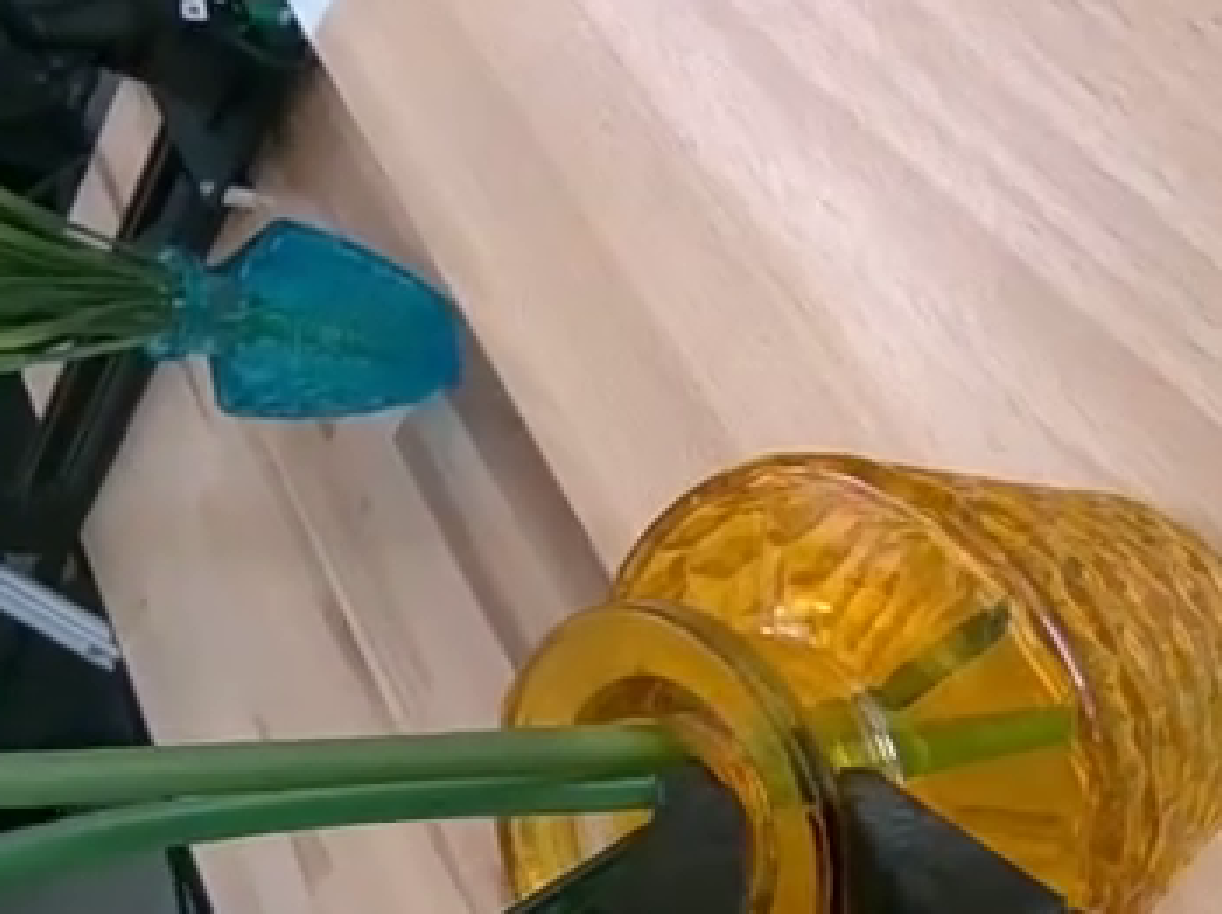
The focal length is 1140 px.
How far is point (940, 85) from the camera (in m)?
0.208
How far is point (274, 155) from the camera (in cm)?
64.2
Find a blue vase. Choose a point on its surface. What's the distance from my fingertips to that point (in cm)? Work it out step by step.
Where the fingertips would meet: at (809, 807), depth ≈ 10.9 cm
Blue vase: at (320, 330), depth ≈ 48.3 cm
Forward = object depth - fingertip depth = 48.3 - 10.9 = 37.4 cm
Right of the fingertips ≈ -17.3 cm
Down from the fingertips ≈ -14.0 cm
Straight-line distance = √(forward² + right² + down²) = √(37.4² + (-17.3)² + (-14.0)²) = 43.5 cm
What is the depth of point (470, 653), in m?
0.527
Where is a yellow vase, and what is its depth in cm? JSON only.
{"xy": [975, 635], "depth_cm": 12.8}
